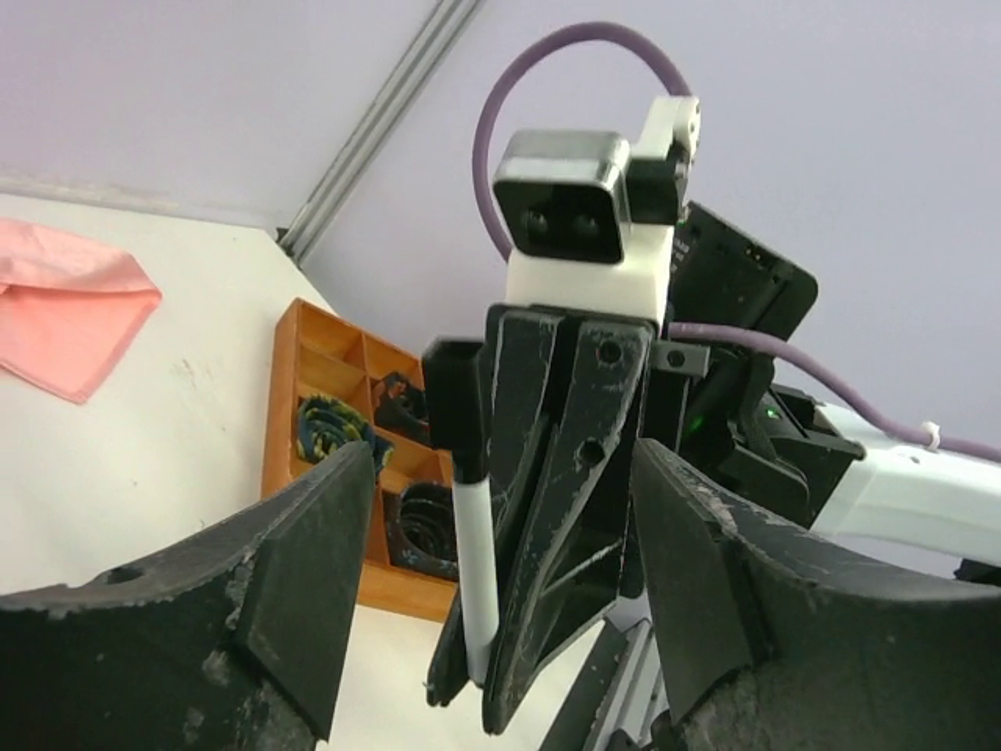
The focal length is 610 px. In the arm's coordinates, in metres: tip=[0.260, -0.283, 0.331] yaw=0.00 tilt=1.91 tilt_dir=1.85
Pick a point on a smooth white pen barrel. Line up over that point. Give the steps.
Smooth white pen barrel: at (471, 499)
Spot straight below the gripper: below the picture
Offset right in the picture ≈ -0.003 m
Offset up in the picture ≈ -0.013 m (measured parallel to the ground, though from here the point appears above the landing spot)
Picture right, in the arm's axes = (cos(yaw), sin(yaw)) = (cos(0.00), sin(0.00)) = (1.000, 0.000)
Picture up, in the arm's axes = (-sin(yaw), cos(yaw)) = (0.000, 1.000)
Move = offset right * picture right + offset up * picture up = -0.003 * (1.000, 0.000) + (-0.013) * (0.000, 1.000) = (-0.003, -0.013) m
Target = tip + move = (0.260, -0.283) + (-0.003, -0.013) = (0.257, -0.296) m
Length of the move = sqrt((-0.003)^2 + (-0.013)^2) = 0.013 m
Lined up before the move (within 0.02 m)? 0.013 < 0.02, so yes
